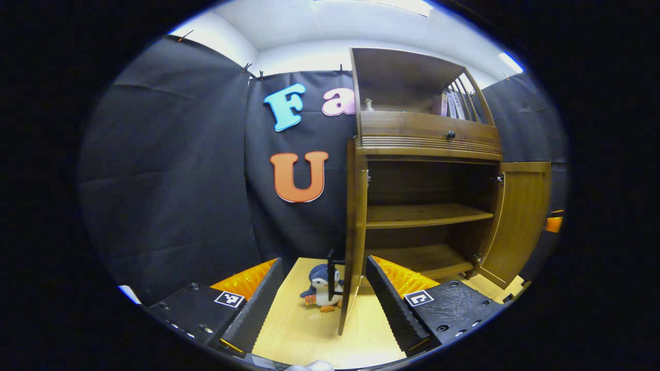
**Question:** Need depth of the surface at <333, 176> from the camera.
1) 39 cm 2) 84 cm
**Answer:** 2) 84 cm

**Question:** Identify whichever of the surface at <312, 187> and the surface at <389, 151> lies farther from the camera.
1) the surface at <312, 187> 2) the surface at <389, 151>
**Answer:** 1) the surface at <312, 187>

**Question:** what's the real distance the surface at <389, 151> to the surface at <291, 214>
1) 14 cm 2) 30 cm 3) 6 cm 4) 64 cm
**Answer:** 4) 64 cm

